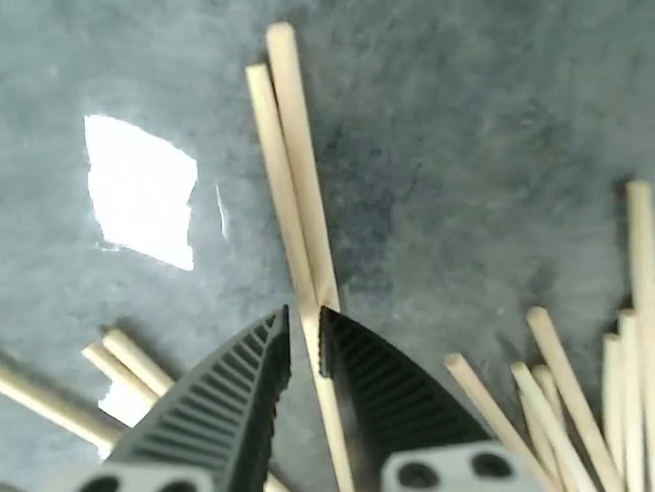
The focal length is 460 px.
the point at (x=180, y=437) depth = 8.3 centimeters.
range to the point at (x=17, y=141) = 11.0 centimeters.
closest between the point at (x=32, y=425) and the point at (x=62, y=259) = The point at (x=62, y=259).
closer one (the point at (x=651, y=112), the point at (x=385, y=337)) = The point at (x=651, y=112).
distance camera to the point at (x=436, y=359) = 14.3 centimeters.
